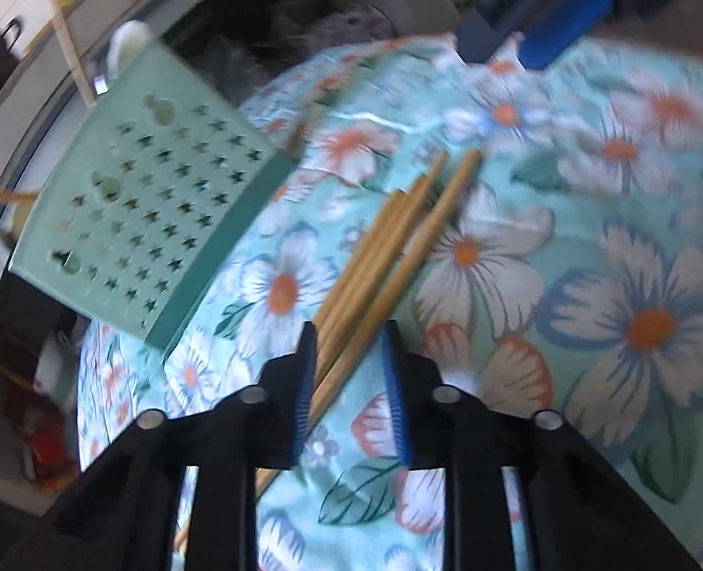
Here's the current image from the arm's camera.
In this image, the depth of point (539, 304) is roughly 9.5 cm.
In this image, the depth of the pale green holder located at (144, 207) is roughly 18.3 cm.
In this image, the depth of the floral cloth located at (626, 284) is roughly 8.1 cm.
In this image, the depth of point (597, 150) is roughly 11.1 cm.
